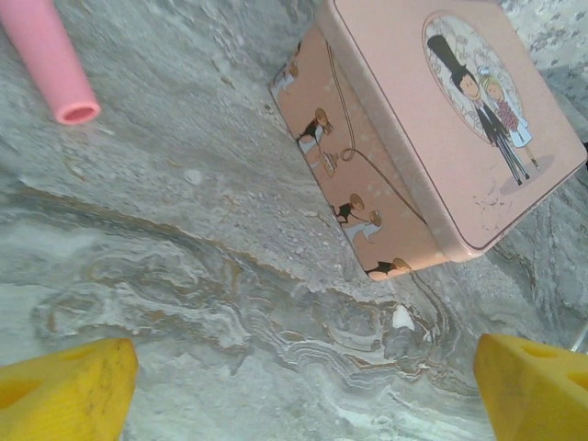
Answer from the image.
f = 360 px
The pink tube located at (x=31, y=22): offset from the fingertips, in the hand frame? (Unit: cm)
=> 13.6 cm left, then 8.4 cm up, then 13.3 cm forward
